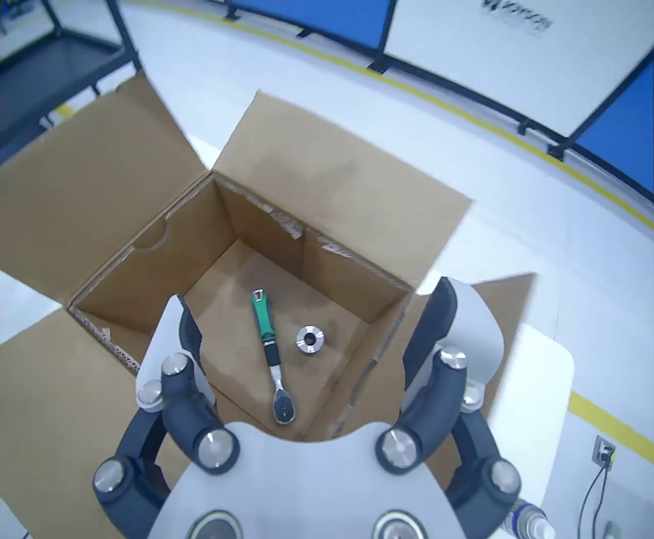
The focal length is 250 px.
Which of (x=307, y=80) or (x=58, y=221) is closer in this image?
(x=58, y=221)

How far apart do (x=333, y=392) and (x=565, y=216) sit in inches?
76.94

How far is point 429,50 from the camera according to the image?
161.0 cm

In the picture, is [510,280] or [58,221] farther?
[58,221]

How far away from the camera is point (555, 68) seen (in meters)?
1.27

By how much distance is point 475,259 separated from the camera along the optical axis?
1248 millimetres

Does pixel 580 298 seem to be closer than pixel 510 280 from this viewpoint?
No

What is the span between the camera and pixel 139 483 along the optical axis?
65 mm

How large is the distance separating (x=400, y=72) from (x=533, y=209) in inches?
57.86

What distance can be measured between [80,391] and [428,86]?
8.171 ft

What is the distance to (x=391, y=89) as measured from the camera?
1777mm

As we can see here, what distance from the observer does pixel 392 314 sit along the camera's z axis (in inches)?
11.72

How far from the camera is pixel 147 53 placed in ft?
5.89

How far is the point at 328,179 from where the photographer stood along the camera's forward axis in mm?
295

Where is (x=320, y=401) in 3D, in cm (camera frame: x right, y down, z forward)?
(0.9, 19.3, 36.7)

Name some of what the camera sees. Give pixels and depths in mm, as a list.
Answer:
- short round silver socket (310, 339): 378 mm
- green-handled metal ratchet wrench (271, 353): 369 mm

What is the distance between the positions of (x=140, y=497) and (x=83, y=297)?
0.29 metres

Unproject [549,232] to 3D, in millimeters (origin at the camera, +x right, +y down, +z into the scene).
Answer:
(1391, -240, 1354)
